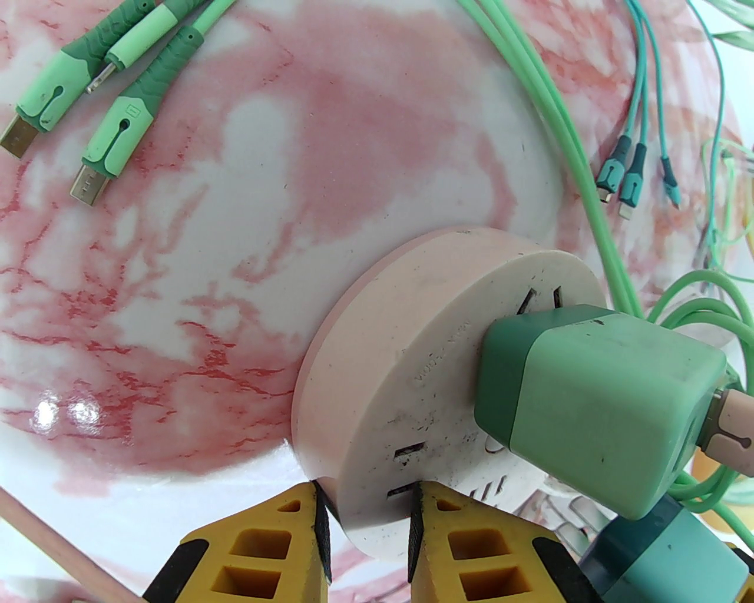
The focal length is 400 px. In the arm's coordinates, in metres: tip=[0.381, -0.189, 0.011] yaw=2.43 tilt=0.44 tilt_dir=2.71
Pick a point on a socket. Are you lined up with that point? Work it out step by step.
Socket: pixel (383, 417)
Going straight down, the gripper lands at: (345, 487)
Error right in the picture ≈ 0.004 m
Error up in the picture ≈ 0.030 m
Picture right, in the arm's axes = (cos(yaw), sin(yaw)) = (cos(2.43), sin(2.43)) = (-0.757, 0.653)
Picture up, in the arm's axes = (-sin(yaw), cos(yaw)) = (-0.653, -0.757)
Move = error right · picture right + error up · picture up = 0.004 · (-0.757, 0.653) + 0.030 · (-0.653, -0.757) = (-0.023, -0.020) m
Target = tip + move = (0.381, -0.189) + (-0.023, -0.020) = (0.358, -0.209) m
Distance to move = √((-0.023)² + (-0.020)²) = 0.030 m
Lined up (within 0.02 m)? 0.030 ≥ 0.02, so no
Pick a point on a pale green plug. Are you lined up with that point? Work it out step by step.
Pale green plug: pixel (132, 113)
Going straight down, the gripper lands at: (345, 487)
Error right in the picture ≈ -0.037 m
Error up in the picture ≈ 0.087 m
Picture right, in the arm's axes = (cos(yaw), sin(yaw)) = (cos(2.43), sin(2.43)) = (-0.757, 0.653)
Picture up, in the arm's axes = (-sin(yaw), cos(yaw)) = (-0.653, -0.757)
Move = error right · picture right + error up · picture up = -0.037 · (-0.757, 0.653) + 0.087 · (-0.653, -0.757) = (-0.029, -0.090) m
Target = tip + move = (0.381, -0.189) + (-0.029, -0.090) = (0.352, -0.279) m
Distance to move = √((-0.029)² + (-0.090)²) = 0.095 m
Lined up (within 0.02 m)? 0.095 ≥ 0.02, so no
